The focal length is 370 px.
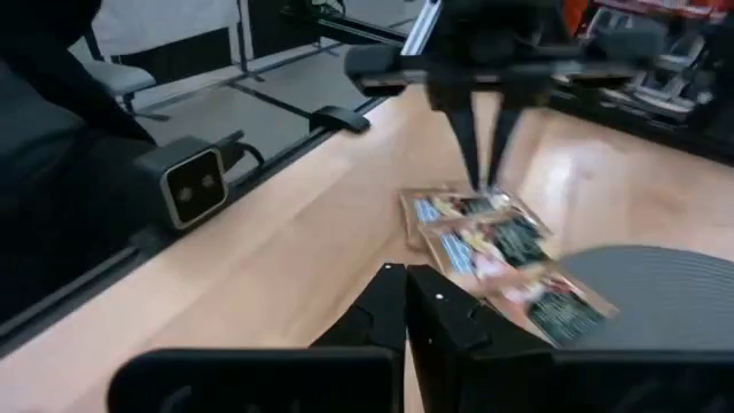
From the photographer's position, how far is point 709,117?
432 mm

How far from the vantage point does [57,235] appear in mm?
523

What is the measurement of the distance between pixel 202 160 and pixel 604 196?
348 millimetres

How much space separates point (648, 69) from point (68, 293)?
34.7 cm

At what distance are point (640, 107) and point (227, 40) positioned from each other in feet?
7.79

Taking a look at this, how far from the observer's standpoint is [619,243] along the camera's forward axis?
0.30 meters

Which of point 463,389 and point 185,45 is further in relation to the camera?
point 185,45

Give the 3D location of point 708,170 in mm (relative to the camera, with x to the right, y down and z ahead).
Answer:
(384, -43, 415)

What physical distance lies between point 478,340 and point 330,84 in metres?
2.59

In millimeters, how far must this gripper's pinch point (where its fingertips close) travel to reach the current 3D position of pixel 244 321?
134

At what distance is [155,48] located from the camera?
1916mm

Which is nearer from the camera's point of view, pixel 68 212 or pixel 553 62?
pixel 553 62

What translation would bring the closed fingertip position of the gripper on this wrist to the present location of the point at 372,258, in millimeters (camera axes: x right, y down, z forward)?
(-8, 16, 144)

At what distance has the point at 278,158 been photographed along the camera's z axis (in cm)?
32.9

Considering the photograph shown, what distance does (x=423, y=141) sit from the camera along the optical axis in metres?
0.39

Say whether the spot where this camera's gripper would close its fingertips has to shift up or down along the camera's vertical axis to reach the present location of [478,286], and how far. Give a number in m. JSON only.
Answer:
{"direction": "down", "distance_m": 0.032}

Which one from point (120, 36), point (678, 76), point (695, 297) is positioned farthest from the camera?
point (120, 36)

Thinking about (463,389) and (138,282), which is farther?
(138,282)

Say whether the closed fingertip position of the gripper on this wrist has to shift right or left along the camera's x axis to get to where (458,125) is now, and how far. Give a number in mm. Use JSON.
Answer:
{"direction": "right", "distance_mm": 47}

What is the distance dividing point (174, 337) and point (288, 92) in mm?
2311

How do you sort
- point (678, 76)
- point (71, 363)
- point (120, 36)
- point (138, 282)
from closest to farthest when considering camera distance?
point (71, 363)
point (138, 282)
point (678, 76)
point (120, 36)

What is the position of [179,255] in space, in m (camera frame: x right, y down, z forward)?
(-0.121, 0.030, 0.236)

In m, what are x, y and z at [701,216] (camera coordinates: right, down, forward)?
(0.310, 0.008, 0.342)

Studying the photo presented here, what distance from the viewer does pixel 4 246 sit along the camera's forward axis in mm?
471

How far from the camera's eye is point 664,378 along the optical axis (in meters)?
0.04

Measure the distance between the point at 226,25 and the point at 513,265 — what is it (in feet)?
8.15

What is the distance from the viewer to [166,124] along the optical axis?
1.87 m
